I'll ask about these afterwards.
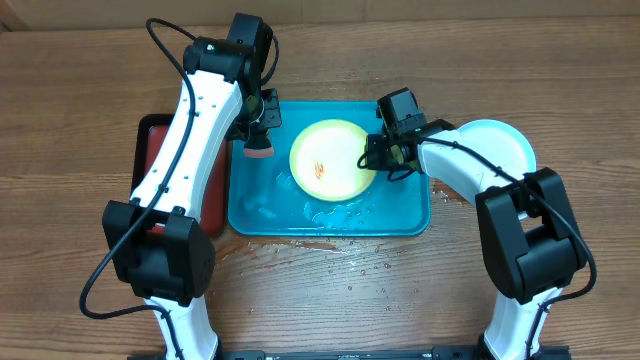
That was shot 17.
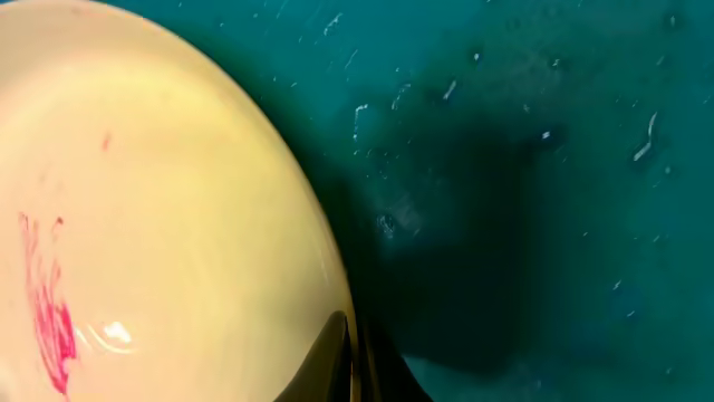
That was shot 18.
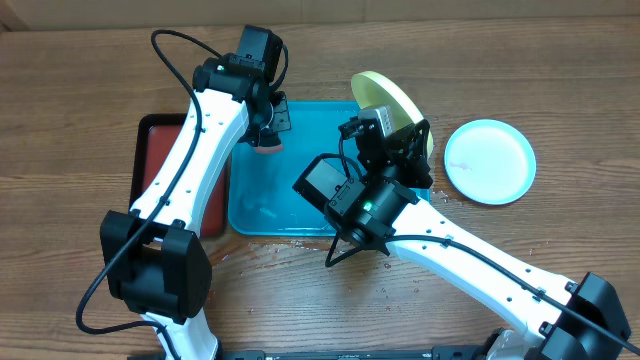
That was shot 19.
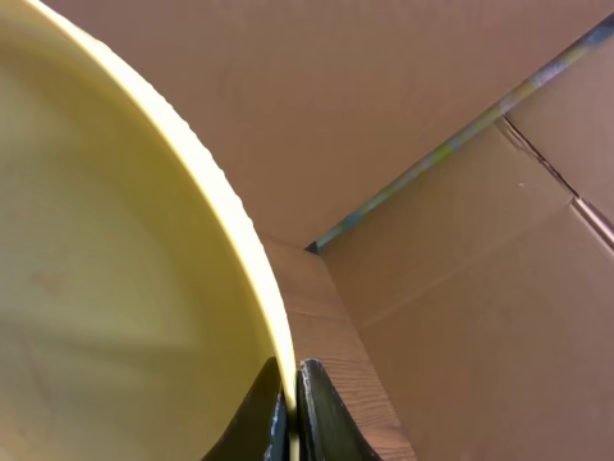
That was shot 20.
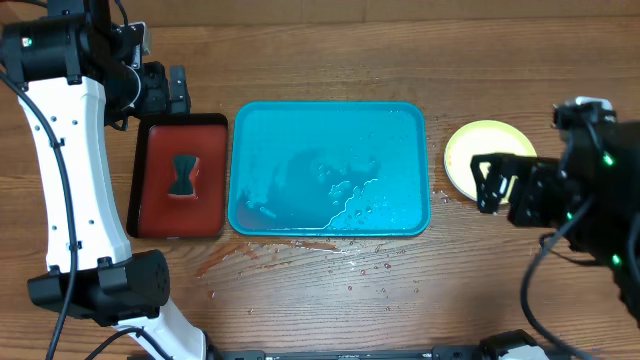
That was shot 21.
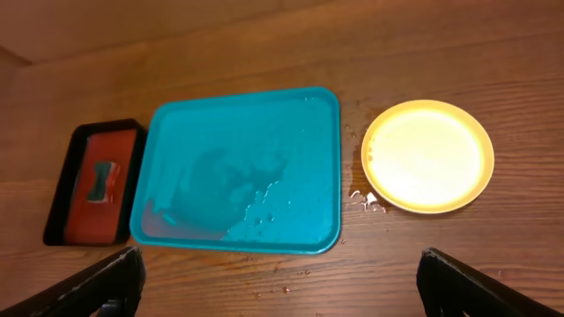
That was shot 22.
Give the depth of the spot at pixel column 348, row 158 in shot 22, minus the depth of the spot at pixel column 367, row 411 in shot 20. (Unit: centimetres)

-18 centimeters

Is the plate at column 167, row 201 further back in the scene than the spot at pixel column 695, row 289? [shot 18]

yes

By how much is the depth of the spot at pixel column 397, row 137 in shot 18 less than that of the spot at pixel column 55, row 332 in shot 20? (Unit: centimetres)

3 centimeters

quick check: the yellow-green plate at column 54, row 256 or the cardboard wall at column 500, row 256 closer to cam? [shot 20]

the yellow-green plate

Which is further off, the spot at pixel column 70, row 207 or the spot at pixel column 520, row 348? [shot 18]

the spot at pixel column 70, row 207

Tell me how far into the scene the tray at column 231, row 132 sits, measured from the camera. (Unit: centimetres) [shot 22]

58 centimeters

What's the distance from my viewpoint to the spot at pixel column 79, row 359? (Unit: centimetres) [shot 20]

12 centimeters

